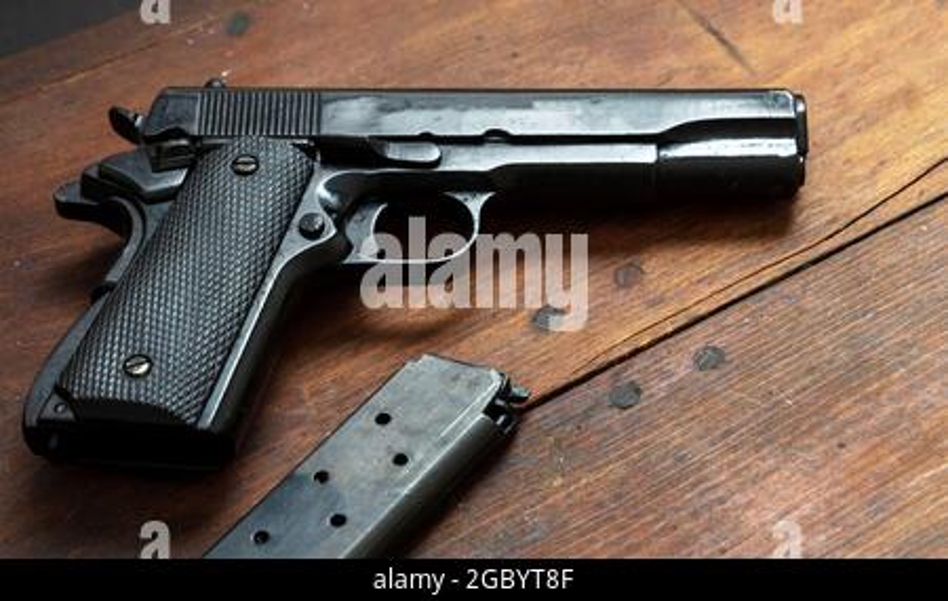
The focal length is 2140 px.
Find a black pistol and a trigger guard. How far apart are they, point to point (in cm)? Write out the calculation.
Black pistol: at (327, 209), depth ~ 59.1 cm
Trigger guard: at (378, 207), depth ~ 60.4 cm
Offset in the image plane ~ 1.3 cm
Depth offset = 60.4 - 59.1 = 1.3 cm
Total distance = sqrt(offset in the image plane**2 + depth offset**2) = sqrt(1.3**2 + 1.3**2) = 1.8 cm
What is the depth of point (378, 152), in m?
0.60
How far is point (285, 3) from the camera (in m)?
0.68
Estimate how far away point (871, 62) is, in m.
0.64
